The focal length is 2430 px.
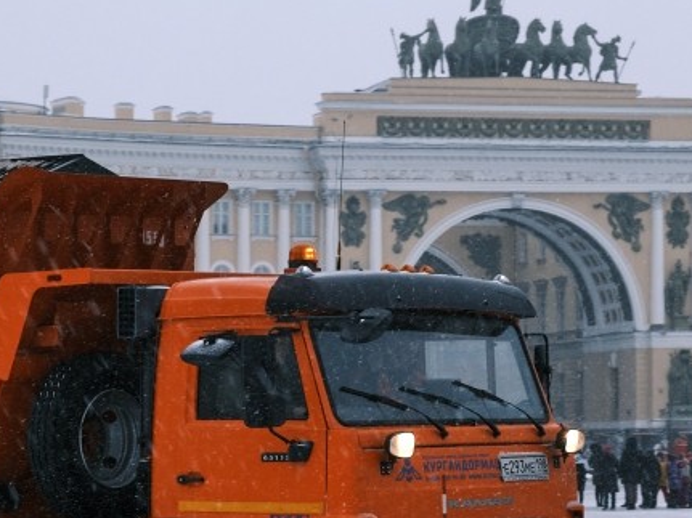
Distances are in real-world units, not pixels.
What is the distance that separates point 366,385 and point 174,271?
1.81m

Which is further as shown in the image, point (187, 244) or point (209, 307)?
point (187, 244)

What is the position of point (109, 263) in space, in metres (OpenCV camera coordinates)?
(-1.23, 0.03, 12.72)

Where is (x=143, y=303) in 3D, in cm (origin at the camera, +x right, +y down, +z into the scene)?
(-96, 21, 1158)

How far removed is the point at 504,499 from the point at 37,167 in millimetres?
3134

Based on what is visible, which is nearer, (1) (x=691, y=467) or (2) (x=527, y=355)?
(2) (x=527, y=355)

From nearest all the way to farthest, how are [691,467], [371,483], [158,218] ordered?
[371,483] < [158,218] < [691,467]

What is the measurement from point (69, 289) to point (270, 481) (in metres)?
1.62

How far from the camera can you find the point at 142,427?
11.6 metres

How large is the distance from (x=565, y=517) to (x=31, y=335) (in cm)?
273

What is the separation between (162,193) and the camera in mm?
12985

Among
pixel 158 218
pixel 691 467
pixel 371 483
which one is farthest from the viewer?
pixel 691 467

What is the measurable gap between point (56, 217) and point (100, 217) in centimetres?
29

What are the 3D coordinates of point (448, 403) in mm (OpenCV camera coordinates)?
(477, 671, 11253)

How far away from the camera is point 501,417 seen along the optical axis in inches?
451

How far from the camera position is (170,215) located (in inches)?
517

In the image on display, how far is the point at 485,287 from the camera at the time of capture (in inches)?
462

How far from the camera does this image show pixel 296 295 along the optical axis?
10924 millimetres

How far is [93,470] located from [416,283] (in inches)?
73.5

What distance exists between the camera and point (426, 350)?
1139 cm

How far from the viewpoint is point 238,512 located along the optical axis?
10975mm

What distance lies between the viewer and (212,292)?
1131cm

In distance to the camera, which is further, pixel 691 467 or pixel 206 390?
pixel 691 467
